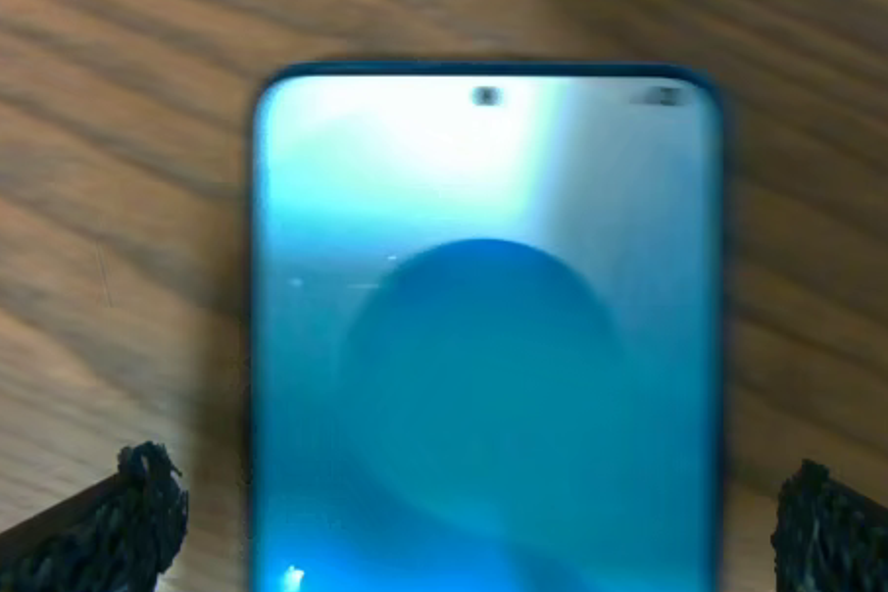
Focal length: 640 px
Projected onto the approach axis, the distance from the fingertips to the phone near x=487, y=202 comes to 2.5 centimeters.
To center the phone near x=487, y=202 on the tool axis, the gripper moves 0.2 centimeters to the right and 3.9 centimeters up.
